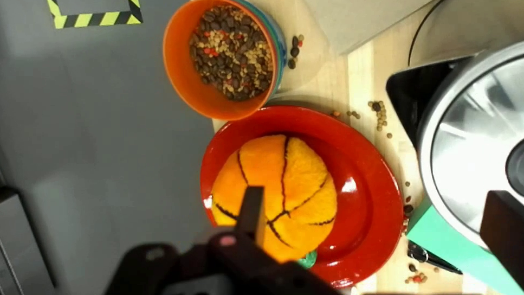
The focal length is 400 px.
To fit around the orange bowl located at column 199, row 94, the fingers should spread 11.9 centimetres.
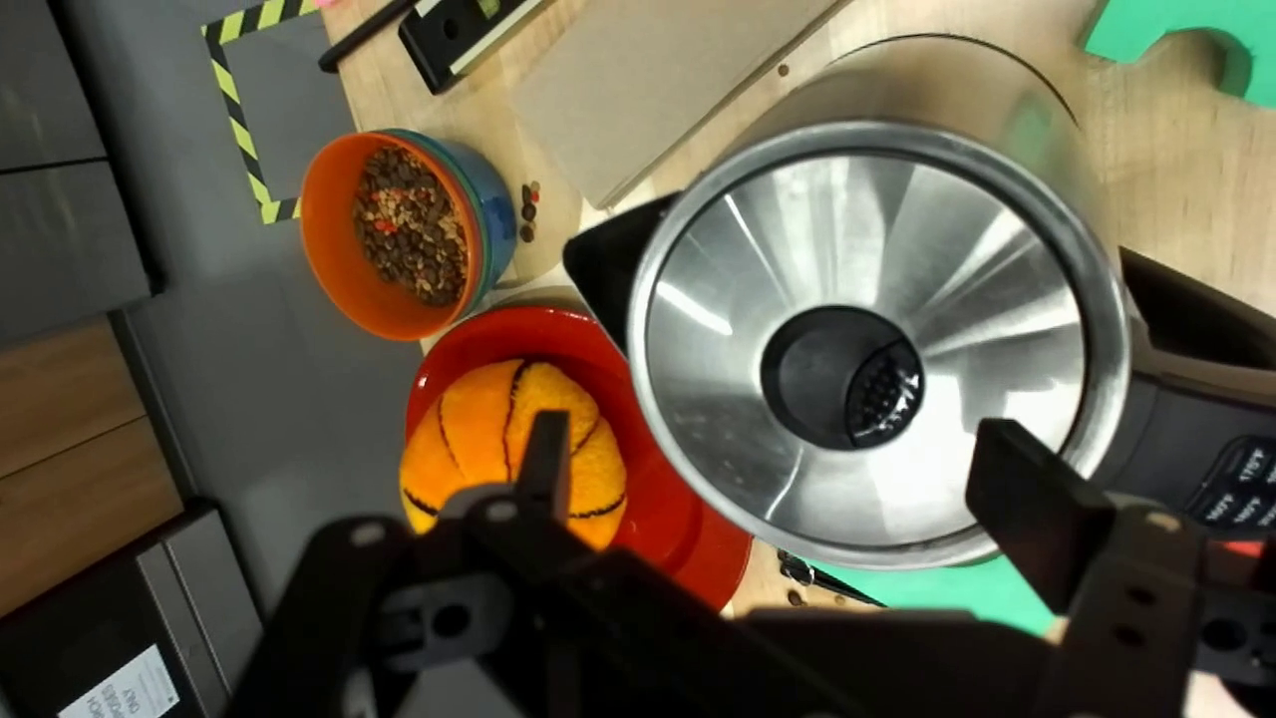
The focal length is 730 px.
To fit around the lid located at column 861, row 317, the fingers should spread 11.3 centimetres.
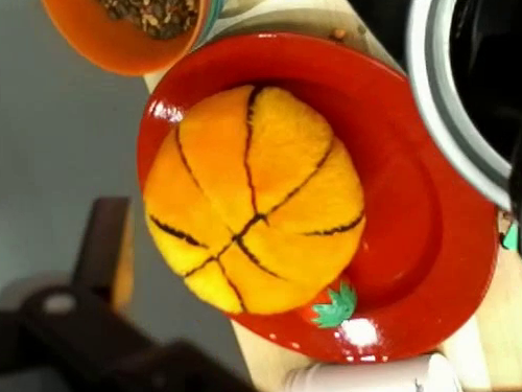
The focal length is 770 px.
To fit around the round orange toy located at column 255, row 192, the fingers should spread 13.4 centimetres.
